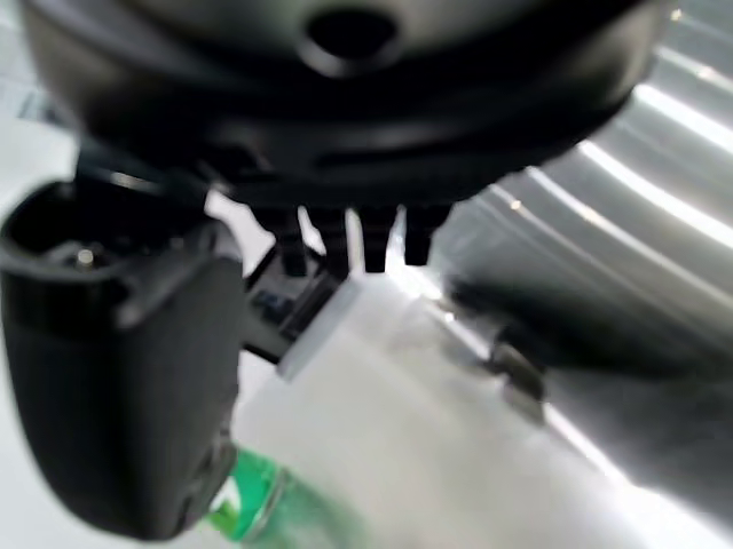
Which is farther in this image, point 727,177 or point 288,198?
point 727,177

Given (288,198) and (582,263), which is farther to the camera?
(582,263)

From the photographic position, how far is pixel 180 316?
6.9 cm

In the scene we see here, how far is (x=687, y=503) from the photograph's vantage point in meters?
0.165

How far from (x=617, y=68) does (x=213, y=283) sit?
0.262ft

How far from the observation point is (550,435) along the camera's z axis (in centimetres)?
21.2

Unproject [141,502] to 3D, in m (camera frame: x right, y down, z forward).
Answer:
(-0.050, 0.048, 0.076)

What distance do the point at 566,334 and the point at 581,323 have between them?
1.3 cm

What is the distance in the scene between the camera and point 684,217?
0.519ft

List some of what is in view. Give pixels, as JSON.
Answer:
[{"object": "can", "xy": [258, 503]}]

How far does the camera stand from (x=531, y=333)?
0.760ft

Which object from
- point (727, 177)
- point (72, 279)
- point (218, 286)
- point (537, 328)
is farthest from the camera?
point (537, 328)

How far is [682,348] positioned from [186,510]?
21.9cm

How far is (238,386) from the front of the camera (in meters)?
0.104

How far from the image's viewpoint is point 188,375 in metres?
0.076

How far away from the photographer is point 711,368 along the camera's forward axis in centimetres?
16.1

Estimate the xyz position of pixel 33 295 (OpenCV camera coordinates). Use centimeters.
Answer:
(-5.3, 0.2, 5.5)

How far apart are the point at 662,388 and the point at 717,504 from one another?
0.181 ft
